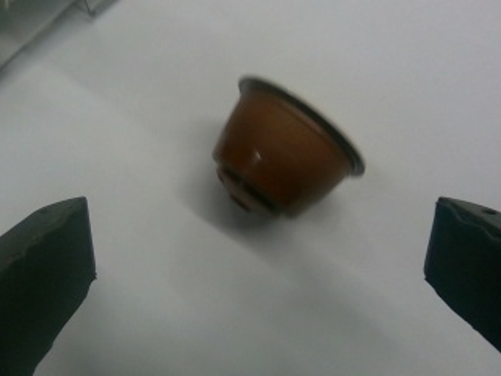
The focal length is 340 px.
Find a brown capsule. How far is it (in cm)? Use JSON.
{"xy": [285, 155], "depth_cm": 9.9}
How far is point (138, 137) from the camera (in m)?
0.144
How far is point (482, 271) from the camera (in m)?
0.071
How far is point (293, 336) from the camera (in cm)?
12.1
